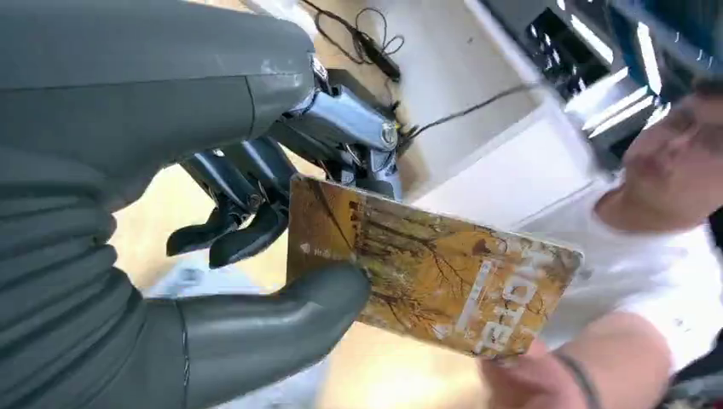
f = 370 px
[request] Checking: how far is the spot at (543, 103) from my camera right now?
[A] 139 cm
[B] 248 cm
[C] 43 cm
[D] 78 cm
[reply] C
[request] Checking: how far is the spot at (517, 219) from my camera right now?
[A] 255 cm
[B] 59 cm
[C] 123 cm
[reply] B
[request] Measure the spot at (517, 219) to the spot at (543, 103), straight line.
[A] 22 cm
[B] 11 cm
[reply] A
